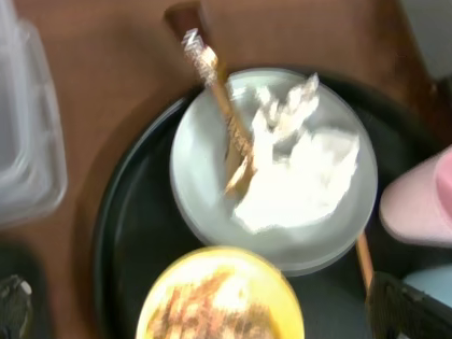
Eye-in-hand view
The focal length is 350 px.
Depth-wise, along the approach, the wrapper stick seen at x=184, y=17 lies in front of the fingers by 25.1 centimeters.
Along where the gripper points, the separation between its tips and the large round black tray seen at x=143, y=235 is 17.8 centimeters.
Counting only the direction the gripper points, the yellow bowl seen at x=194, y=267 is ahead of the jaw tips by 13.5 centimeters.
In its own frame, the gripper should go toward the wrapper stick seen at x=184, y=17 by 1.3 centimeters to the left and 5.9 centimeters up.
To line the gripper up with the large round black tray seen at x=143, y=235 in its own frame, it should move 4.9 centimeters to the left and 11.1 centimeters down.
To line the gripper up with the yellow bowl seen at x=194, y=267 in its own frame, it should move 0.4 centimeters to the left and 10.9 centimeters down.
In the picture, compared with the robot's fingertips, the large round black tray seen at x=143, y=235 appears higher.
